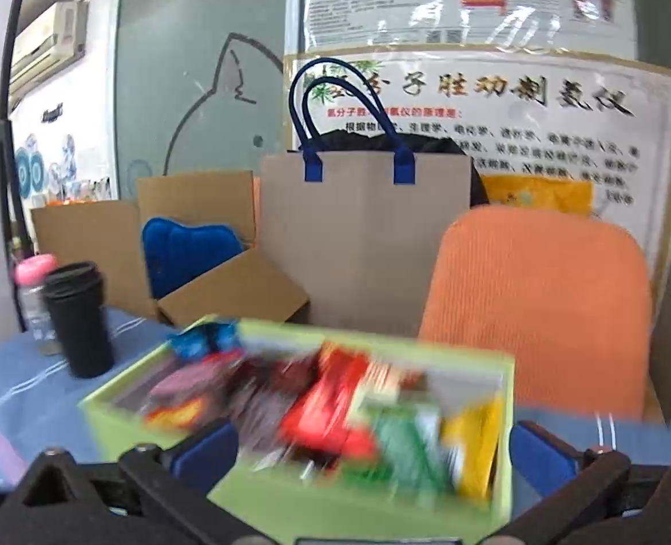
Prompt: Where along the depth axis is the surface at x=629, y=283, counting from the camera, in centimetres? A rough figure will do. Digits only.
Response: 53

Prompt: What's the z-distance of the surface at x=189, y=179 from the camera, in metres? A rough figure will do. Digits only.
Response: 0.90

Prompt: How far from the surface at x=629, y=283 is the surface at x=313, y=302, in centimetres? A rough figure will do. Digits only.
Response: 60

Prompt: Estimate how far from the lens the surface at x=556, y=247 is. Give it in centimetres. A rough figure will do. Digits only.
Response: 59

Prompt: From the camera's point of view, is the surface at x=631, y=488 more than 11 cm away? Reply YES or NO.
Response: NO

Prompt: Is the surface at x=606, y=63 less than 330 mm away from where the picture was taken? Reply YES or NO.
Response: NO

